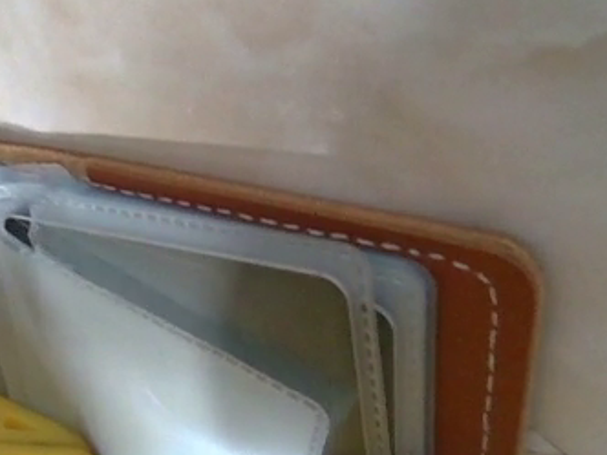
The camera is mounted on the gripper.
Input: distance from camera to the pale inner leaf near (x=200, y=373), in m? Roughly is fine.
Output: Approximately 0.10 m.
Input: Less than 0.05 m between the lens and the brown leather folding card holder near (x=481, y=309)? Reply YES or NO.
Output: NO.
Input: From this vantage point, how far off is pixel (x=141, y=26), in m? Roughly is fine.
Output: Approximately 0.08 m.
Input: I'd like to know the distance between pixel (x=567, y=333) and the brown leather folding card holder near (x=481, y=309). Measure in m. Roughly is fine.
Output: Approximately 0.01 m.
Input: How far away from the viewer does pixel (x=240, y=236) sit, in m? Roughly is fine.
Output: Approximately 0.09 m.
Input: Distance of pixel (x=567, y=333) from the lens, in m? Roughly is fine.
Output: Approximately 0.08 m.
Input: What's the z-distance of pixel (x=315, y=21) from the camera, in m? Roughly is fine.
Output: Approximately 0.07 m.
